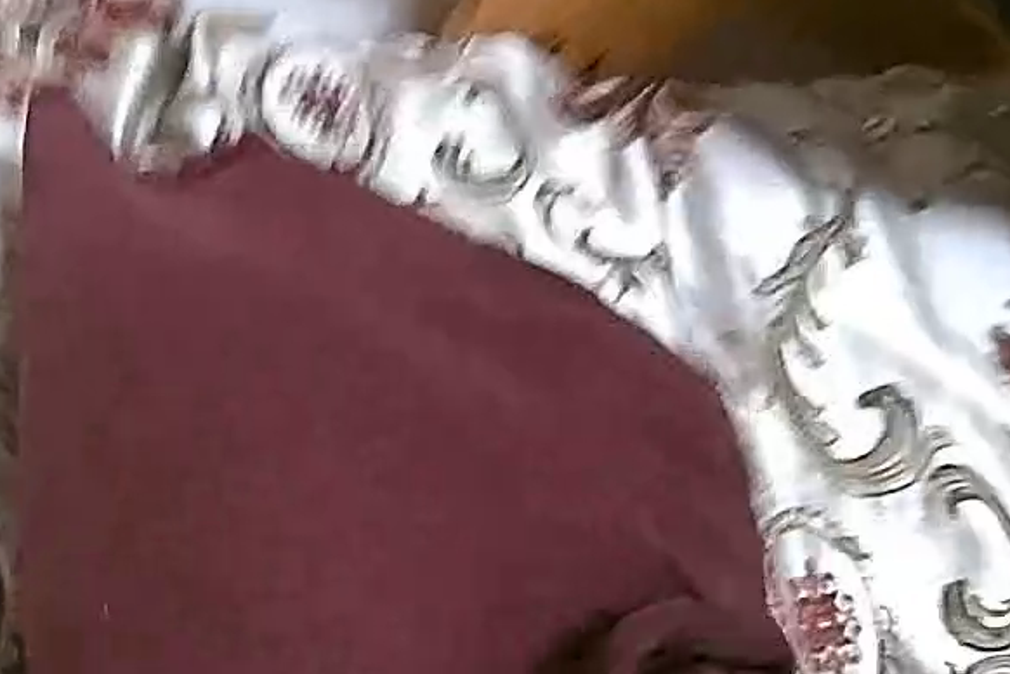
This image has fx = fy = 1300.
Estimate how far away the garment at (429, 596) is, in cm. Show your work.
Real size ≈ 19.1 cm
Edges: (22, 593), (761, 599)
Size in pixels = √((761 - 22)² + (599 - 593)²) = 739 px
Distance from the camera = focal length · real size / size in pixels = 1300 · 19.1 / 739 = 33.6 cm
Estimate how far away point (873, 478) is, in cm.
48.3
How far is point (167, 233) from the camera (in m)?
0.398
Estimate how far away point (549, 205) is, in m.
0.526
